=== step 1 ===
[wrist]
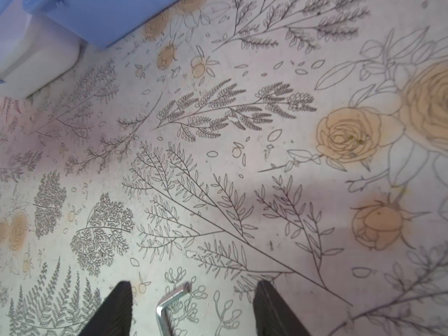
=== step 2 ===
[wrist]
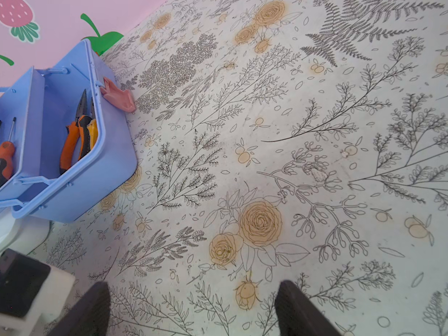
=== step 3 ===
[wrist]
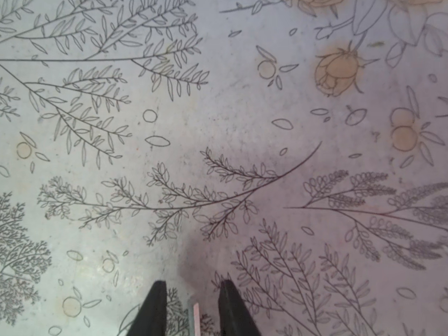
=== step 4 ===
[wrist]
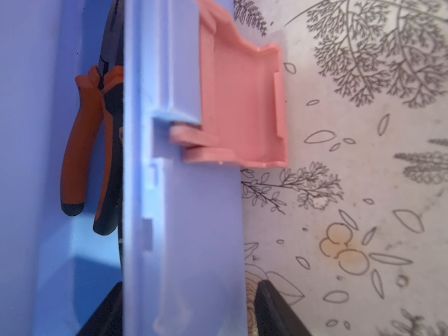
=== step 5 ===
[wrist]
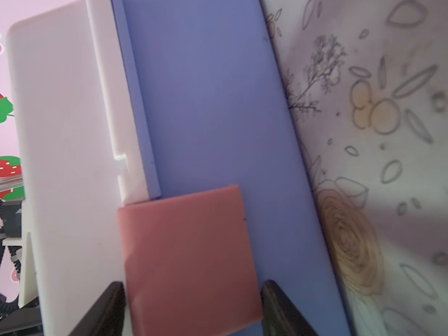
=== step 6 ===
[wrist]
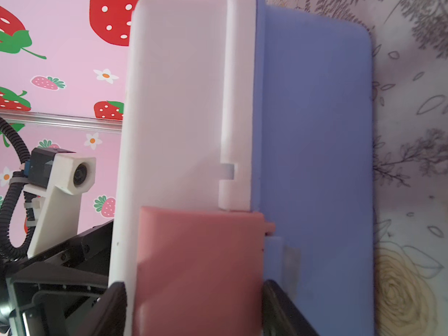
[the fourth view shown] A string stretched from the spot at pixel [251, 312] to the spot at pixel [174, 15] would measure 4.5 inches.
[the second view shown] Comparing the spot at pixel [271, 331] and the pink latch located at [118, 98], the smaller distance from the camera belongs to the spot at pixel [271, 331].
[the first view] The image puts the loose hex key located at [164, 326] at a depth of 5.7 inches.
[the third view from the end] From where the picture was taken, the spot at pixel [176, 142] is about 2.6 inches away.
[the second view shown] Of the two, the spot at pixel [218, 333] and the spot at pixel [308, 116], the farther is the spot at pixel [308, 116].
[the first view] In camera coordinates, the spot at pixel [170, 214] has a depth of 6.3 inches.
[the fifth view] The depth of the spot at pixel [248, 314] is 3.6 inches.
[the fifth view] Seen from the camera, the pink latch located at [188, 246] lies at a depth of 3.5 inches.
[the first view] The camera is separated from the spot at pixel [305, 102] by 5.4 inches.
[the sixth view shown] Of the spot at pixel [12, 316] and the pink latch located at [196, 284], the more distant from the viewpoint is the spot at pixel [12, 316].
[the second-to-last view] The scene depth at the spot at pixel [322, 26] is 3.3 inches.
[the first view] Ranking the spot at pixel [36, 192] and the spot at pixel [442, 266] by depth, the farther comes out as the spot at pixel [36, 192].
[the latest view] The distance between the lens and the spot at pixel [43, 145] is 30.8 inches.
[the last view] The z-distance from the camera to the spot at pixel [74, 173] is 7.4 inches.
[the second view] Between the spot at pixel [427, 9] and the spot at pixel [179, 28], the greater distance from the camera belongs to the spot at pixel [179, 28].
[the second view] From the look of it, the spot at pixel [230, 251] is 8.9 inches from the camera.
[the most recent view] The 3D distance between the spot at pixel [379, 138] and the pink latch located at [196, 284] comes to 4.4 inches.
